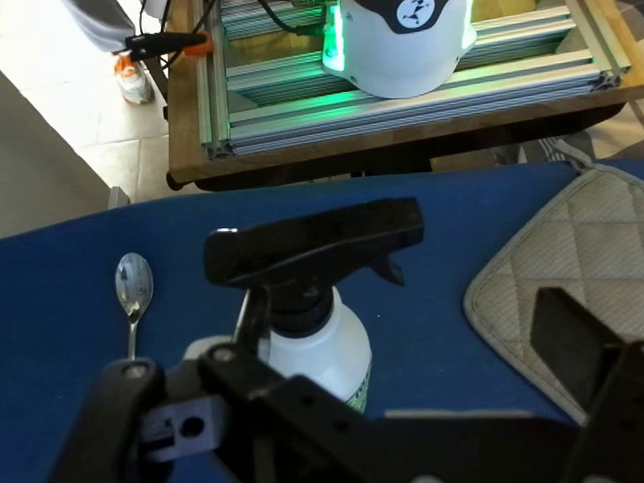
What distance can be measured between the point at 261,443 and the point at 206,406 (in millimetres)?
23

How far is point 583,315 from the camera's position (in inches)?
5.39

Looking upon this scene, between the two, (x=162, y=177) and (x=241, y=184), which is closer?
(x=241, y=184)

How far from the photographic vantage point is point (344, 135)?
0.63 m

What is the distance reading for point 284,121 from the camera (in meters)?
0.61

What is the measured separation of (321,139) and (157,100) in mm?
1430

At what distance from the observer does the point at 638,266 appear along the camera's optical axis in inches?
16.36

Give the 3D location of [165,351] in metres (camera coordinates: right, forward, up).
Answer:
(-0.134, 0.418, -0.095)

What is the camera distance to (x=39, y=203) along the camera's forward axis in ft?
4.03

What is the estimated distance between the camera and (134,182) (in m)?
1.70

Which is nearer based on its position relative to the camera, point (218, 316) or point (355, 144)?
point (218, 316)

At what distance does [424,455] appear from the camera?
0.08 metres

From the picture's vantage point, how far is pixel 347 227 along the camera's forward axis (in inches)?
6.62

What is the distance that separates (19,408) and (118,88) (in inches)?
68.52

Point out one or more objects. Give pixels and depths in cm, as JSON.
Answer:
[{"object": "spray bottle", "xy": [308, 301], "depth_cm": 19.2}, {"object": "trigger", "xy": [389, 271], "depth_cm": 20.1}]

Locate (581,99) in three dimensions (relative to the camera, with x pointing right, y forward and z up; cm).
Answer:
(33.0, 63.6, 18.1)

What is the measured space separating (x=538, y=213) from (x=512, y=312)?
102mm

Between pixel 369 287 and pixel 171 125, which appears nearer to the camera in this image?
pixel 369 287
